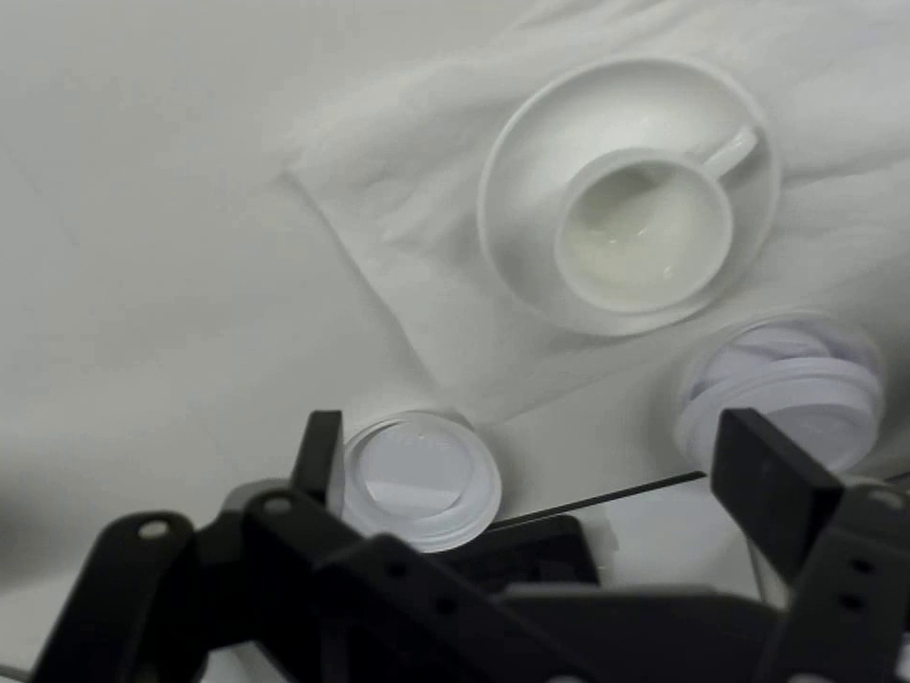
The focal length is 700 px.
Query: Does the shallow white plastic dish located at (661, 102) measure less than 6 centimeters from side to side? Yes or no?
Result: No
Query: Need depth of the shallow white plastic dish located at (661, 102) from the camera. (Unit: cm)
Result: 27.9 centimeters
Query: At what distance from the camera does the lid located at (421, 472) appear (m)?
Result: 0.382 meters
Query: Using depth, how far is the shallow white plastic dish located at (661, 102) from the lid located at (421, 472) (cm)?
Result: 21.7 centimeters
